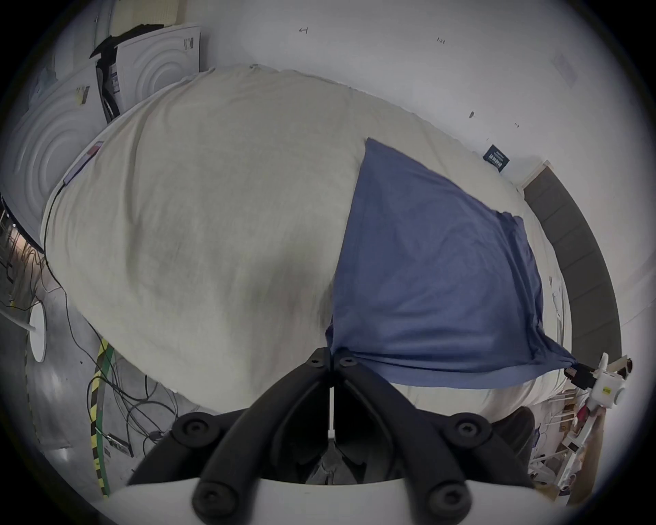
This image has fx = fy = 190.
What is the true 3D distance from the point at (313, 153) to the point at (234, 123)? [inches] around 7.6 inches
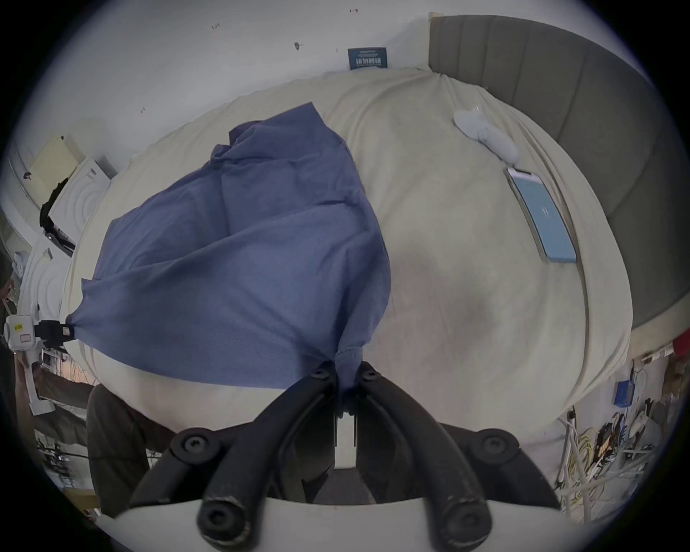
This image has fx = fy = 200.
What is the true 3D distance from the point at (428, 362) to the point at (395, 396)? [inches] around 2.9 inches
